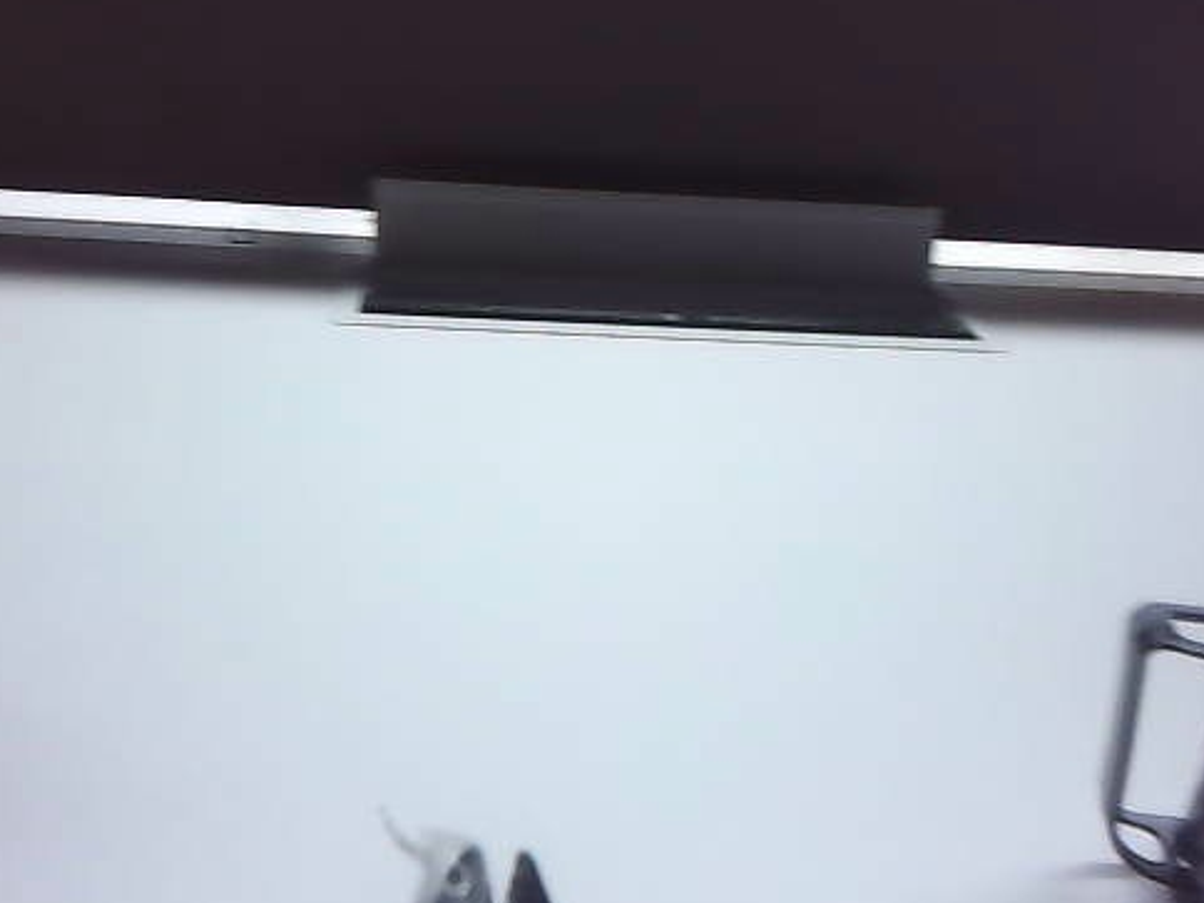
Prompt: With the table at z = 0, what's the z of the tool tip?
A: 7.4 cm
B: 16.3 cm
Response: B

